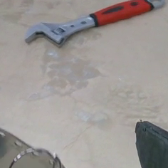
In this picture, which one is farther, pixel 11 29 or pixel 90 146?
pixel 11 29

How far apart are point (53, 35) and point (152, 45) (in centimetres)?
16.0

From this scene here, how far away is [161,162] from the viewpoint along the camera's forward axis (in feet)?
0.40

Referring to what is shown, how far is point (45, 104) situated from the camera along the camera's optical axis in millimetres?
448

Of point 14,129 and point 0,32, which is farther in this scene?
point 0,32

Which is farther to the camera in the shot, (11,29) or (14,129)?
(11,29)

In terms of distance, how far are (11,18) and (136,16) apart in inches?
9.13

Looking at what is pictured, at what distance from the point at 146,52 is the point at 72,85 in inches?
5.08

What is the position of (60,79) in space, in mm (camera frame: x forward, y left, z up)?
(475, 37, 7)

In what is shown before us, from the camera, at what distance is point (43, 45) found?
1.724 feet

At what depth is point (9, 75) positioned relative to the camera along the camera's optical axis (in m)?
0.49

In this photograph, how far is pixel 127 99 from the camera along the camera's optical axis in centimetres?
44.3

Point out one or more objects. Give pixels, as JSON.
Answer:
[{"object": "keyring", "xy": [0, 143]}]

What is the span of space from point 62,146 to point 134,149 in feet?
0.29

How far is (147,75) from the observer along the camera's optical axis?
1.531 ft

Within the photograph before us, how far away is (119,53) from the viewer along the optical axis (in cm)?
49.9

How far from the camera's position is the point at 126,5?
0.55 meters

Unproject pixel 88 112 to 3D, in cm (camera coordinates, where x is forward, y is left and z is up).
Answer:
(43.4, -0.4, -3.9)
